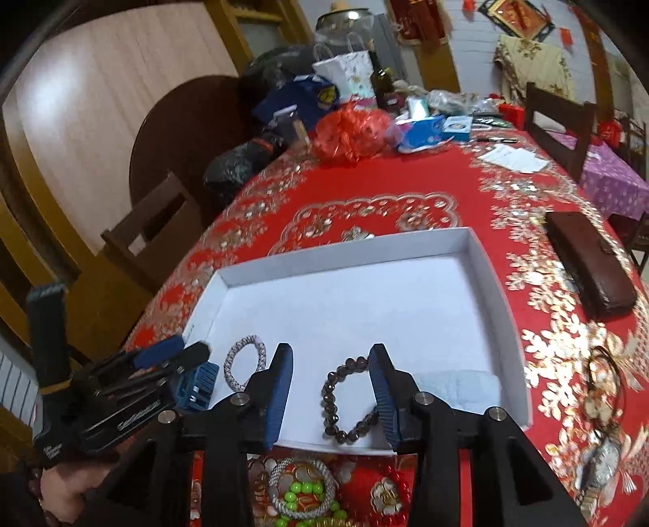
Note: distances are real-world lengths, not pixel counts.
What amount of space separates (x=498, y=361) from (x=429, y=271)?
0.406 ft

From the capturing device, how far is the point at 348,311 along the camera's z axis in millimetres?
256

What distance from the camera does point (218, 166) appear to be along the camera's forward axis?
775 millimetres

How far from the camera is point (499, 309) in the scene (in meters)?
0.176

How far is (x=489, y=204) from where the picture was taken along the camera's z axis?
11.82 inches

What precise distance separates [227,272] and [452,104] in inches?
34.22

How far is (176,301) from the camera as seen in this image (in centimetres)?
39.6

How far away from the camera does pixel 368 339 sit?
22.7 cm

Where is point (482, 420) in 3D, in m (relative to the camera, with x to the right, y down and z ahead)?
(0.051, 0.044, 0.062)

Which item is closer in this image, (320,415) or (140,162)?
(320,415)

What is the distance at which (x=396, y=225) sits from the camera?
33.2 centimetres

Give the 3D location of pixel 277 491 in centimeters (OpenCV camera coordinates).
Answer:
(-4.0, 16.3, 15.0)

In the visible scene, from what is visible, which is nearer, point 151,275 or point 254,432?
point 254,432

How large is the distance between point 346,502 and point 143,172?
3.909 ft

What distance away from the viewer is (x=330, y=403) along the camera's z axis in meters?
0.190

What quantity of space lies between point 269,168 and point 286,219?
1.352 feet

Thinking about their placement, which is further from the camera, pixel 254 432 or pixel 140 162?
pixel 140 162

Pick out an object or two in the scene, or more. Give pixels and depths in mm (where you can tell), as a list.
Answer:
- dark beaded bracelet (336, 405)
- white tray (446, 311): 217 mm
- pale blue rolled cloth (458, 389): 127 mm
- brown wallet (587, 264)
- bangle (304, 490)
- grey braided bracelet (228, 363)
